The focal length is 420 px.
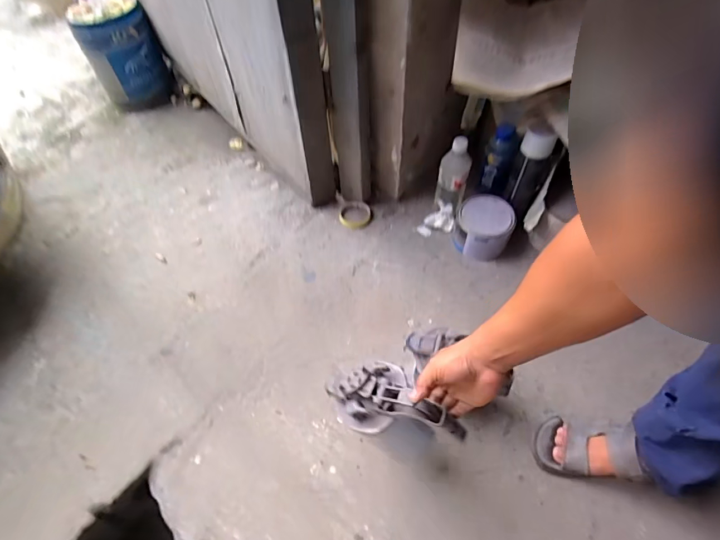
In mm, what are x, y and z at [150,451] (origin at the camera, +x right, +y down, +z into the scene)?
(-393, 340, 793)

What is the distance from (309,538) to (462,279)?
61.1 cm

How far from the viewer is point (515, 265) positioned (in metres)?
1.004

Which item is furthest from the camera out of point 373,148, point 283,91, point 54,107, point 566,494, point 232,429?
point 54,107

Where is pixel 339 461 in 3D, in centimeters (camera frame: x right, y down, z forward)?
(-3.7, 35.2, 77.5)

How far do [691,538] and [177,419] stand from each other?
36.44 inches

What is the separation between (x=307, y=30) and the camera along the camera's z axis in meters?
0.825

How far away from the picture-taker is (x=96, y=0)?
60.96 inches

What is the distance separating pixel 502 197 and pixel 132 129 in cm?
147.5

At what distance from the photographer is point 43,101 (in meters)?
1.854

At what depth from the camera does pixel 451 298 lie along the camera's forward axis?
38.41 inches

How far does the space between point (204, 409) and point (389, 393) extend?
455 millimetres

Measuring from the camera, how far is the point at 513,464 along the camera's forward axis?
2.461 ft

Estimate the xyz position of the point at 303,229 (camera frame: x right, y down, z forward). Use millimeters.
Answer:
(-151, -108, 1125)

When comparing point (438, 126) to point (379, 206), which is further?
point (379, 206)

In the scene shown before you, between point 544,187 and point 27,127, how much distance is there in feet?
6.642

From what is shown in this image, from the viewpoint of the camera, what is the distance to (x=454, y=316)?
0.938 metres

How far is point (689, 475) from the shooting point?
0.607 m

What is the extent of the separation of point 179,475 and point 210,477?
0.058 meters

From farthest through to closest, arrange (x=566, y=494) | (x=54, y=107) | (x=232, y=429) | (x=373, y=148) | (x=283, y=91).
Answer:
(x=54, y=107) → (x=373, y=148) → (x=283, y=91) → (x=232, y=429) → (x=566, y=494)

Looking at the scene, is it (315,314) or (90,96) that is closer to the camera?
(315,314)

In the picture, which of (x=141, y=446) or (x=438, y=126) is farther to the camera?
(x=438, y=126)

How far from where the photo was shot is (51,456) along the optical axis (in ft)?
2.604
